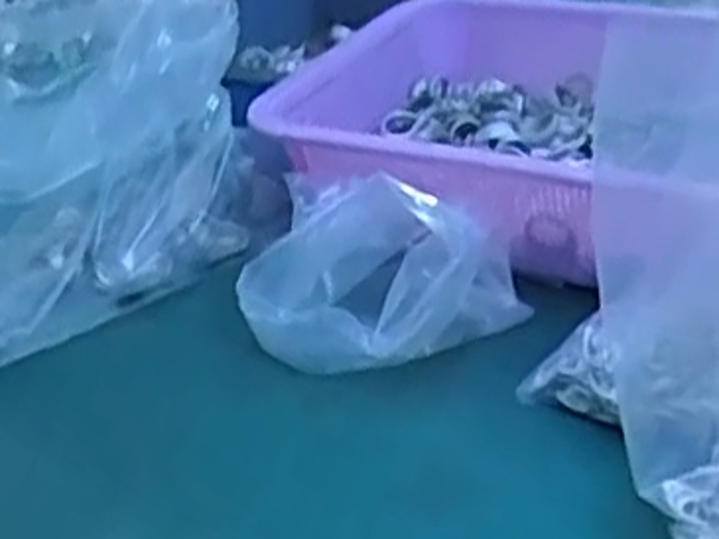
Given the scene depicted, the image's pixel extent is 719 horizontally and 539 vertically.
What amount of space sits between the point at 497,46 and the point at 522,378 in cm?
25.8

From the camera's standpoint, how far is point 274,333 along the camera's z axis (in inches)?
21.32

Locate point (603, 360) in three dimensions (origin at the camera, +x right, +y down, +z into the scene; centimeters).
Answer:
(10.1, 3.8, 48.1)

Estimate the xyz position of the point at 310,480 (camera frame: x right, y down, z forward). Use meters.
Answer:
(-0.021, 0.088, 0.488)

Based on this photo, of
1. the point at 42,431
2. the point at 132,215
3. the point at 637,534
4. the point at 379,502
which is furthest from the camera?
the point at 132,215

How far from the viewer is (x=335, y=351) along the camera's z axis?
524 millimetres

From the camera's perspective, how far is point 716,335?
18.17 inches

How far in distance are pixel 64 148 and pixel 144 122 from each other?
4.7 centimetres

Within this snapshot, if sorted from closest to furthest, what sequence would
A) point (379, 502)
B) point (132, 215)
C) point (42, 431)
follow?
1. point (379, 502)
2. point (42, 431)
3. point (132, 215)

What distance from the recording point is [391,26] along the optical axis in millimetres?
703

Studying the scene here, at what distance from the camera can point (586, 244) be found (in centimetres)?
54.8

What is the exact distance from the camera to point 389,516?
18.37 inches

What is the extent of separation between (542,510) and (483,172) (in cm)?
16.3

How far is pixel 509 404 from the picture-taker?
0.517m

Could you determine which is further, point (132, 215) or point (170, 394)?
point (132, 215)

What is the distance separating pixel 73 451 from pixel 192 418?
54 mm

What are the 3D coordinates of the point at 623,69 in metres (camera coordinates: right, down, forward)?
(0.151, -0.115, 0.660)

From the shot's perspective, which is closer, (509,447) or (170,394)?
(509,447)

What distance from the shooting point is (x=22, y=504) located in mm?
485

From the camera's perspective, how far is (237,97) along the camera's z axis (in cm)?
67.8

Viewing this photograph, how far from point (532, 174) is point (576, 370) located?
91 mm

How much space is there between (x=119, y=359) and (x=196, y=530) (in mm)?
137

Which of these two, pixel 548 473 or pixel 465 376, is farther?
pixel 465 376
